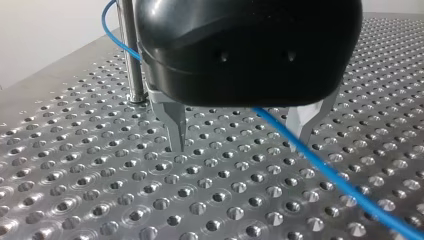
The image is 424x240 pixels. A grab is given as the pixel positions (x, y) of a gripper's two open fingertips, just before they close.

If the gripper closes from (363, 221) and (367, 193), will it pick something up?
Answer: No

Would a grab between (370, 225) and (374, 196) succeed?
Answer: No

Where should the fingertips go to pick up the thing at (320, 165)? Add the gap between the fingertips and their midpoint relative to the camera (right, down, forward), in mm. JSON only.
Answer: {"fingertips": [[316, 224], [337, 159]], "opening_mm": 58, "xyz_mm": [62, 32, 165]}

